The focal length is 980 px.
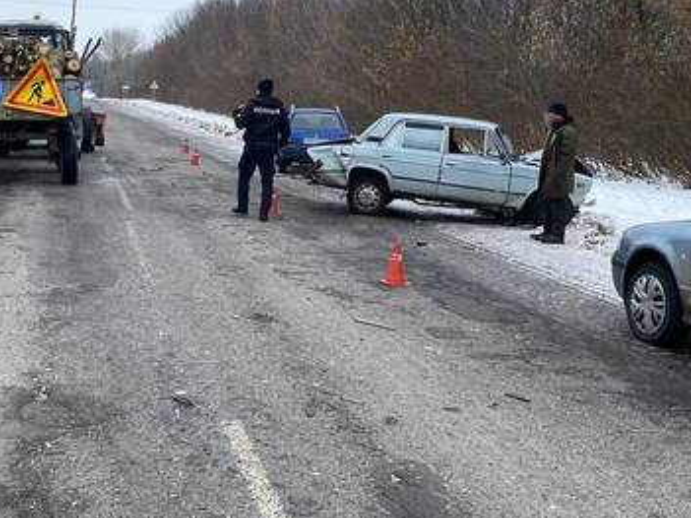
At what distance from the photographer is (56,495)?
4.31 metres

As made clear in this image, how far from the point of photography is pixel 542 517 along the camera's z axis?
174 inches

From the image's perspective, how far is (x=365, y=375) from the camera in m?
6.50

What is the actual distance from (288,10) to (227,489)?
176 ft

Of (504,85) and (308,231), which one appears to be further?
(504,85)

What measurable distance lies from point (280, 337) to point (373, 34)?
29425 millimetres

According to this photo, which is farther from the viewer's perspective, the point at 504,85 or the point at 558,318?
the point at 504,85

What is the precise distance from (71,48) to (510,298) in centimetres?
1292

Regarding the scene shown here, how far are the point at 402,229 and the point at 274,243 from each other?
2969 mm

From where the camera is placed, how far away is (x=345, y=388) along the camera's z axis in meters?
6.14

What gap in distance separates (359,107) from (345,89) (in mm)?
2301

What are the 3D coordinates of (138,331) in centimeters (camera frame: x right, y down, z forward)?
(-154, 54, 722)

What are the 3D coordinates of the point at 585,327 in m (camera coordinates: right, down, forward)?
(1.99, 0.57, 8.40)

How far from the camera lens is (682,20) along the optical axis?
60.2 ft

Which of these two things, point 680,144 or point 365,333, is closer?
point 365,333

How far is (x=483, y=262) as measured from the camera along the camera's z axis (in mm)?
11770

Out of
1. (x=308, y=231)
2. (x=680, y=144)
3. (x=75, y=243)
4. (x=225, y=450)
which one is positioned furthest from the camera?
(x=680, y=144)

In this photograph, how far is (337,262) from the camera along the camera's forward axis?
11.1 metres

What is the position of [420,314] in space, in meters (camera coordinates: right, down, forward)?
(0.64, 0.48, 8.64)

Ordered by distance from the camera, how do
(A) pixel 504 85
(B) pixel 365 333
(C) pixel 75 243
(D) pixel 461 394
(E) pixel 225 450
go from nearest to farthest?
1. (E) pixel 225 450
2. (D) pixel 461 394
3. (B) pixel 365 333
4. (C) pixel 75 243
5. (A) pixel 504 85

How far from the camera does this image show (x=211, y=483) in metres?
4.52

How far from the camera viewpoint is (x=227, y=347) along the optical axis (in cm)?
692

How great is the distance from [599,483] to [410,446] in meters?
0.95
